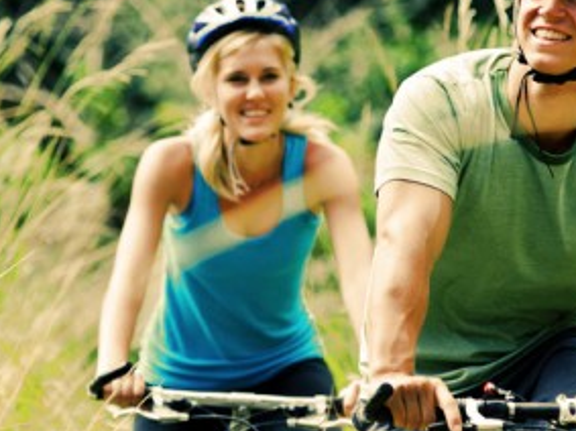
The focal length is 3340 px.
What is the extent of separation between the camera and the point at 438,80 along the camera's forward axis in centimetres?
689

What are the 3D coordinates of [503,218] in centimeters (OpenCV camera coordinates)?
(45, 1, 692)

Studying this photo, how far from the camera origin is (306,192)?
8899 millimetres

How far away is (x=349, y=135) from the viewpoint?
18.0 meters

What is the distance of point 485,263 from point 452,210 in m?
0.14

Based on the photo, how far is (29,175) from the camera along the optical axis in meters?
11.5

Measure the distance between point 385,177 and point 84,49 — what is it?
533 centimetres

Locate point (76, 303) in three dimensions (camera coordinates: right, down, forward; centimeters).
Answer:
(-83, 35, 1308)

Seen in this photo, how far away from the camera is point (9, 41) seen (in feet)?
35.8

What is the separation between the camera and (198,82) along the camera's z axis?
9279mm

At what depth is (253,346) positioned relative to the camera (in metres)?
8.88

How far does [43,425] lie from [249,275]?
1.51m

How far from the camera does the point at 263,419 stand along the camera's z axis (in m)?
8.99

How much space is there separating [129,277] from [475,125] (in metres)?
1.89

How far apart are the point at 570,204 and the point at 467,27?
9.70 feet

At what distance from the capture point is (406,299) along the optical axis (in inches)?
253

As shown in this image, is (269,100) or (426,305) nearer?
(426,305)

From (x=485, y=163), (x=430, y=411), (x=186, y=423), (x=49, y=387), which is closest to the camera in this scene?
(x=430, y=411)

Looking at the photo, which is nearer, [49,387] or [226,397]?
[226,397]

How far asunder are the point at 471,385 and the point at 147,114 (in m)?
17.8

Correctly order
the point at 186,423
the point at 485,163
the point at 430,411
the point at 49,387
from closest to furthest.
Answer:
1. the point at 430,411
2. the point at 485,163
3. the point at 186,423
4. the point at 49,387

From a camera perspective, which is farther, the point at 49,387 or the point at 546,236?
the point at 49,387

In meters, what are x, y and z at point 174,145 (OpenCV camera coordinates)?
(-0.30, -0.19, 8.90)
